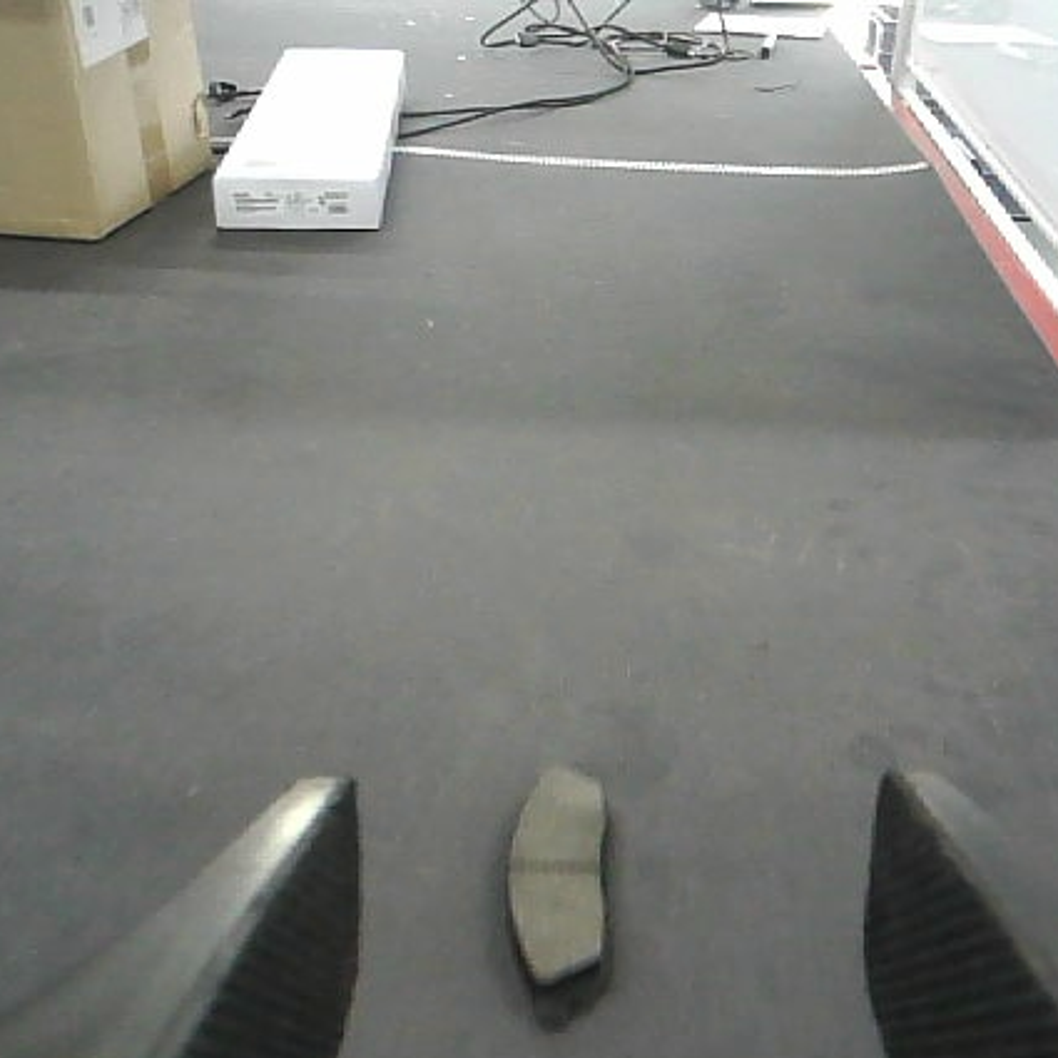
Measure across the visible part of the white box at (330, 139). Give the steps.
True span ~ 14.2 cm
Opposite edges: (236, 137), (393, 141)
Span in pixels = sqrt((393 - 236)**2 + (141 - 137)**2) = 157 px
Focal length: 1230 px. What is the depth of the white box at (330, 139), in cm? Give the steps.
Depth = focal length * true span / span in pixels = 1230 * 14.2 / 157 = 111.2 cm
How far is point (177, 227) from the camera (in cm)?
106.8
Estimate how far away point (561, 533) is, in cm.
65.6
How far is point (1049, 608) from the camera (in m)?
0.605
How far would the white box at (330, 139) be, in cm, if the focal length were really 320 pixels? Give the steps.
Depth = focal length * true span / span in pixels = 320 * 14.2 / 157 = 28.9 cm
